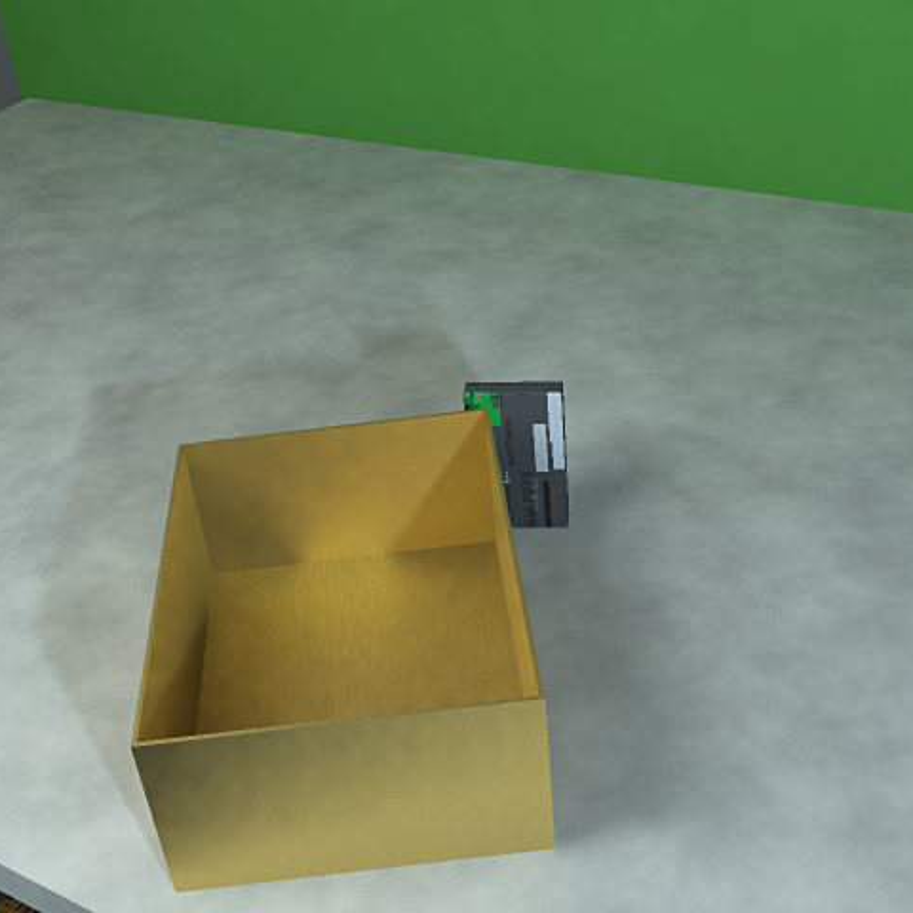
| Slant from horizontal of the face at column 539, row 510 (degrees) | 90 degrees |
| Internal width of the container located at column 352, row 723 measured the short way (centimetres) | 17.4 centimeters |
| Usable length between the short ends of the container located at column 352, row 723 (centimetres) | 23.3 centimeters |
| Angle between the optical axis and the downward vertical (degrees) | 56 degrees |
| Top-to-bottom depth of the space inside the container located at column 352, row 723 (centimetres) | 9.4 centimeters |
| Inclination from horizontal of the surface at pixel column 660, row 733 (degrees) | 0 degrees |
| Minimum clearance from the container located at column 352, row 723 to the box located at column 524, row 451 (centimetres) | 1.3 centimeters |
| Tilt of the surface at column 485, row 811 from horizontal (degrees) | 90 degrees |
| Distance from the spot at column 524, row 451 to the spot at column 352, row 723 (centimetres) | 27.1 centimeters |
